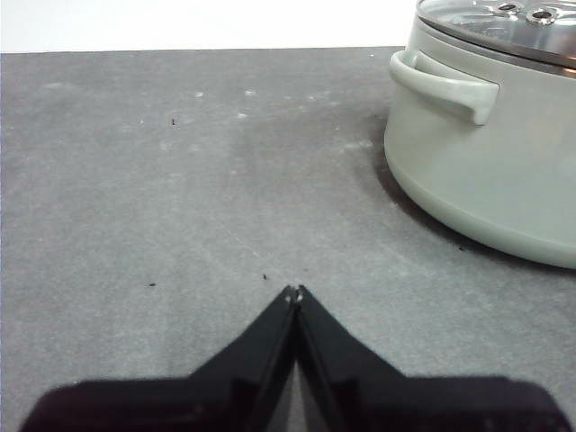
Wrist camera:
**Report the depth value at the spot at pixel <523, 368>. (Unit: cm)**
22.7 centimeters

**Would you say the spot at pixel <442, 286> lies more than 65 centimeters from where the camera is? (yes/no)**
no

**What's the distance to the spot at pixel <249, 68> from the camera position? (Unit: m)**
0.618 meters

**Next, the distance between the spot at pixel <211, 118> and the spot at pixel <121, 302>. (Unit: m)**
0.275 meters

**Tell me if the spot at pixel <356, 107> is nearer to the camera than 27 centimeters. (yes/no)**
no

